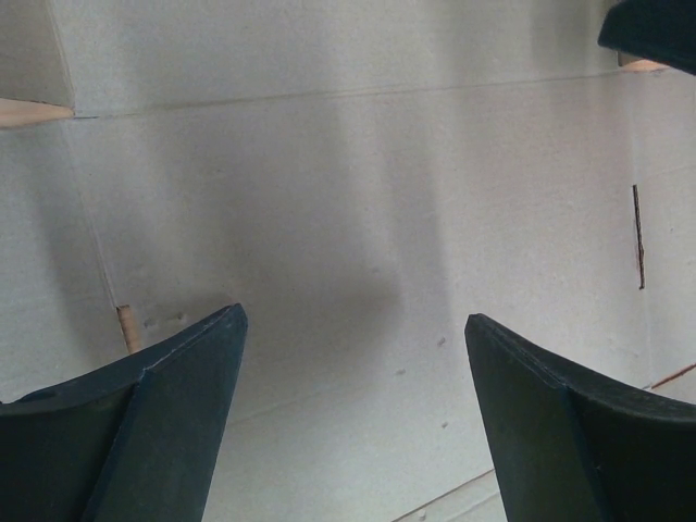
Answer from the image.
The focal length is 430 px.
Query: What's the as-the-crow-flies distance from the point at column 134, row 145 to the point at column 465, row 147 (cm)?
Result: I get 13.2 cm.
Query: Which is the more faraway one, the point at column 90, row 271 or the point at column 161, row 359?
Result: The point at column 90, row 271.
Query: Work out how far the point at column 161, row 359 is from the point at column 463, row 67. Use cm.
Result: Somewhere around 16.7 cm.
